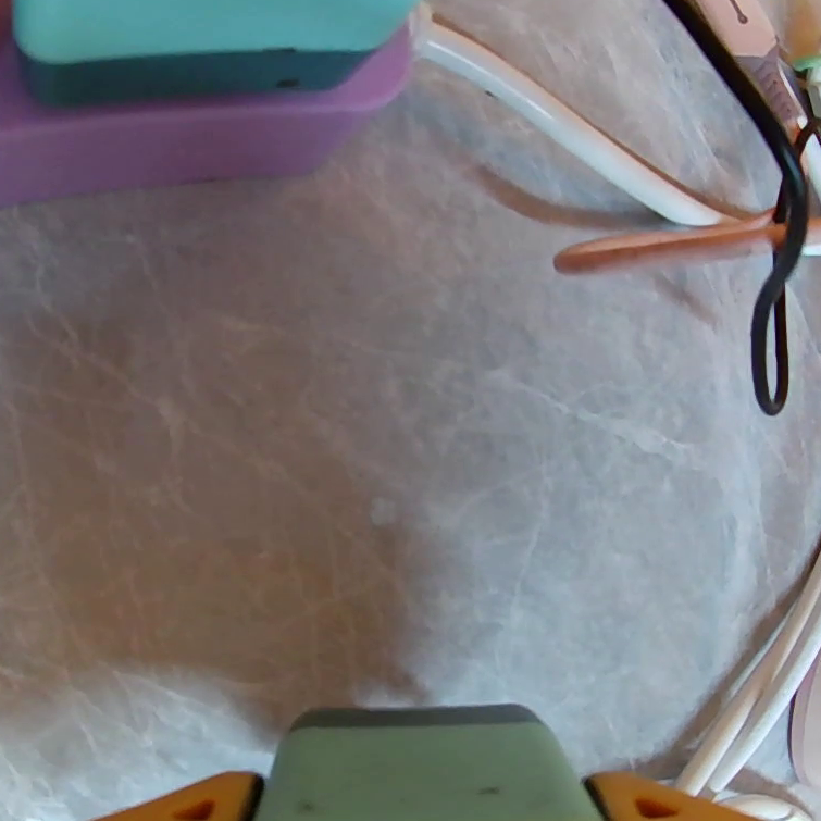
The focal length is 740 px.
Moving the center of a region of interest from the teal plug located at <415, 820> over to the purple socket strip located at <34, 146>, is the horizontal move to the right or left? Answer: left
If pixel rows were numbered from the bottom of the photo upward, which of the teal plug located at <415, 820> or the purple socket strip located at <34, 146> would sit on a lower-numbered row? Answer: the teal plug
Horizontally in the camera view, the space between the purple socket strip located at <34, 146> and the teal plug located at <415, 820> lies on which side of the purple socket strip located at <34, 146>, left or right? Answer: right
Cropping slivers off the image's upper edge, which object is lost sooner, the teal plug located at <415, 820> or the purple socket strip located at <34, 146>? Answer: the purple socket strip
